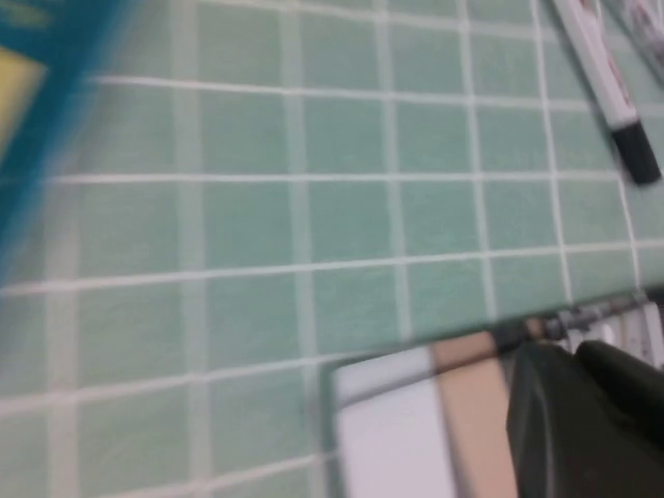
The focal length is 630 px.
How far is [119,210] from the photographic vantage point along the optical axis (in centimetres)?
24.5

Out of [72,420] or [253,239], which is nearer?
[72,420]

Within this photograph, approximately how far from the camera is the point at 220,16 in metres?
0.28

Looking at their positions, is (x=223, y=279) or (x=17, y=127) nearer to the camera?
(x=17, y=127)

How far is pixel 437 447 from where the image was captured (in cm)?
27.7

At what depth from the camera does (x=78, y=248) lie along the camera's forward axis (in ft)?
0.78

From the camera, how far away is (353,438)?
26.2 cm

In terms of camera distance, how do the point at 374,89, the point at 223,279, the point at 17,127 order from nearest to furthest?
the point at 17,127 → the point at 223,279 → the point at 374,89

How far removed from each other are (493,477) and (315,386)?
9.4 centimetres

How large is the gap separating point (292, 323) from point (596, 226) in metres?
0.18

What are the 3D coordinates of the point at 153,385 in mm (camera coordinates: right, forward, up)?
(-65, 240, -49)

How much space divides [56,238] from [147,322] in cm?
4.6

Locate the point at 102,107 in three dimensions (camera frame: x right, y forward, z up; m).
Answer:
(-0.088, 0.250, 0.059)

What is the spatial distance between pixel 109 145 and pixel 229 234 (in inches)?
2.28

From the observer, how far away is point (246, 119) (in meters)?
0.27

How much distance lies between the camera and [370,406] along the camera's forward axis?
267 mm

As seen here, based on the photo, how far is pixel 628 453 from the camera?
7.4 cm

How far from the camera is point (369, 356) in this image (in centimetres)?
27.6

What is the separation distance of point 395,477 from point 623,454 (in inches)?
8.15

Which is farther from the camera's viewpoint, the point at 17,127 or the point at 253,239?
the point at 253,239

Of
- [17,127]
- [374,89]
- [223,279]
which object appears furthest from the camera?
[374,89]

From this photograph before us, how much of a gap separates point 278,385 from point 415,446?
2.62 inches

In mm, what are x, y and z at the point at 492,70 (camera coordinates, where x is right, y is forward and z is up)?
(85, 324, 96)
